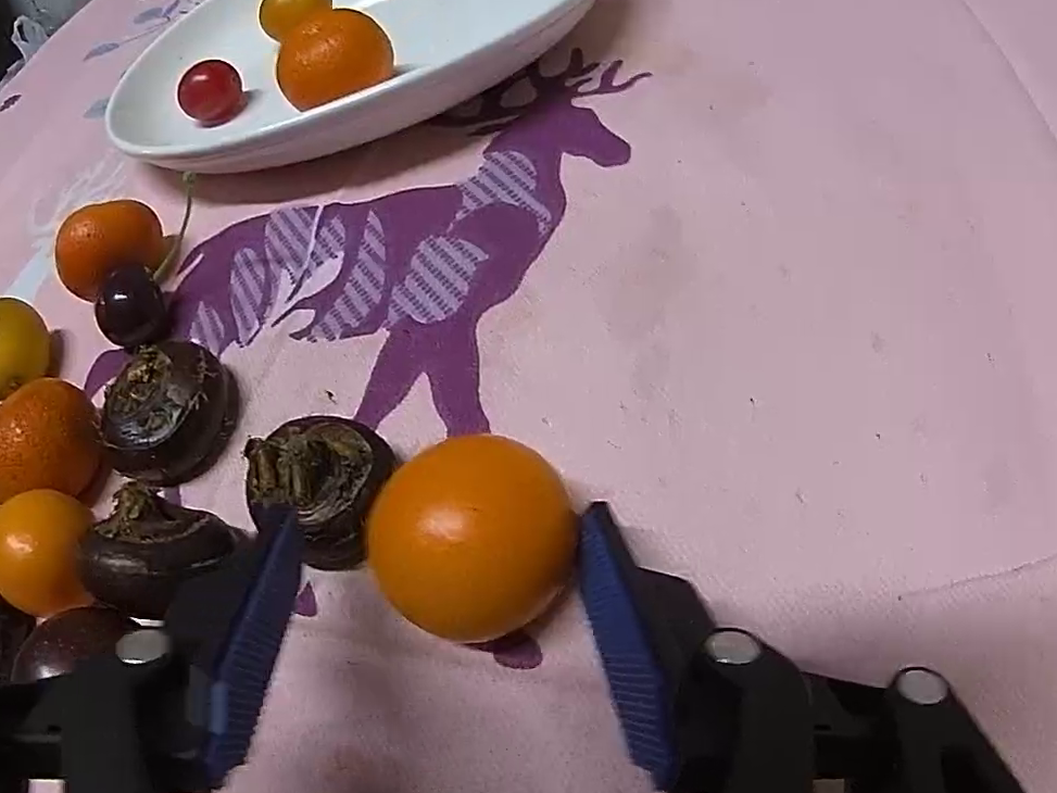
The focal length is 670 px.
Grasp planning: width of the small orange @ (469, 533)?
around 3.7 centimeters
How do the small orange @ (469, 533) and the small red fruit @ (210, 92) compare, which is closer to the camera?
the small orange
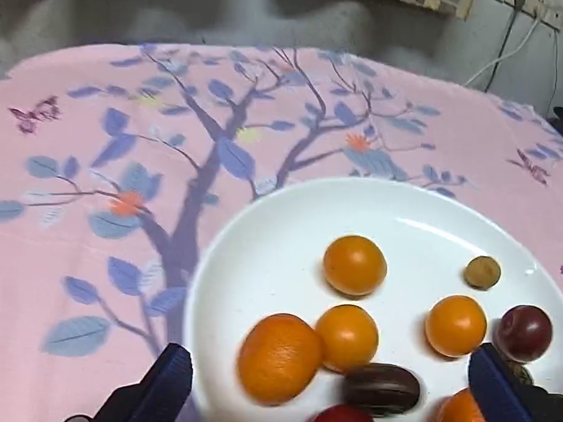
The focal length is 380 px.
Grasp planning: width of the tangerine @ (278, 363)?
around 3.5 centimeters
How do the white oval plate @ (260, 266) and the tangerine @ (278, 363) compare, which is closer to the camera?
the tangerine
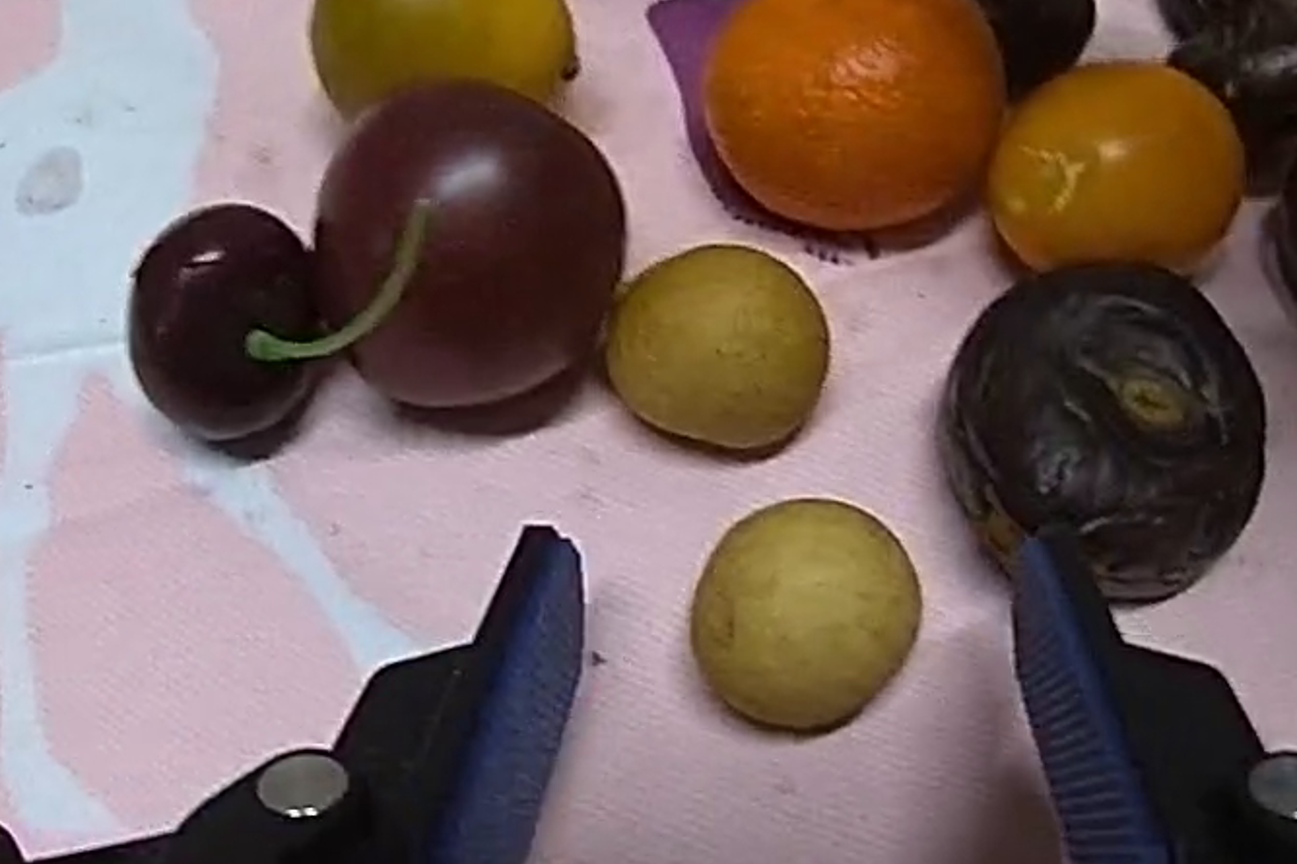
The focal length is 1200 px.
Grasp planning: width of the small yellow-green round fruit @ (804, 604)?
around 2.6 centimeters
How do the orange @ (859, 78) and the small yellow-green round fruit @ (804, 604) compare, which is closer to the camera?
the small yellow-green round fruit
